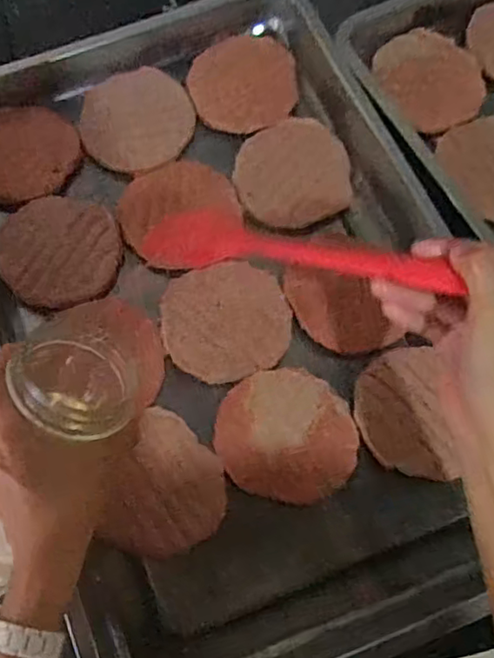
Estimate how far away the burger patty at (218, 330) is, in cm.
52.3
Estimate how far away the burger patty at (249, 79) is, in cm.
59.9
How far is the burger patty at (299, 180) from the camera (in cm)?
56.8
